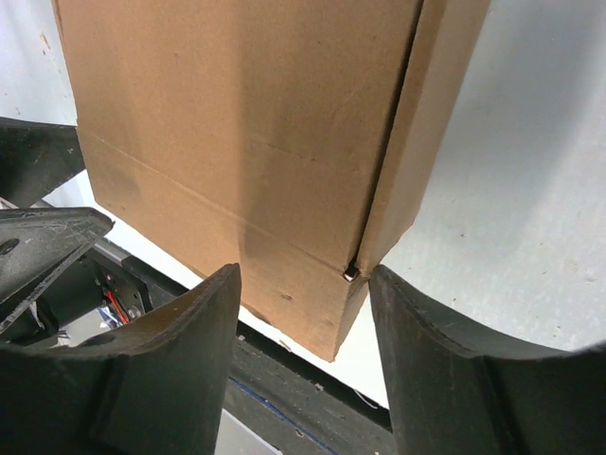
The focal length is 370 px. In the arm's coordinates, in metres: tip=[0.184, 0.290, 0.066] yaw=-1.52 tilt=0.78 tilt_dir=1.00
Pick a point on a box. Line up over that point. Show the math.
Box: at (261, 135)
Going straight down, the gripper lands at: (301, 268)
Error right in the image: about -0.009 m
Error up in the image: about 0.054 m
Image right, in the arm's axes = (cos(yaw), sin(yaw)) = (cos(-1.52), sin(-1.52)) = (0.051, -0.999)
Image up, in the arm's axes = (-sin(yaw), cos(yaw)) = (0.999, 0.051)
Move = error right * image right + error up * image up = -0.009 * (0.051, -0.999) + 0.054 * (0.999, 0.051) = (0.053, 0.012) m
New position = tip + move = (0.184, 0.290) + (0.053, 0.012) = (0.237, 0.302) m
Distance to move = sqrt(0.053^2 + 0.012^2) = 0.054 m
Lined up already (within 0.02 m)? 0.054 >= 0.02, so no
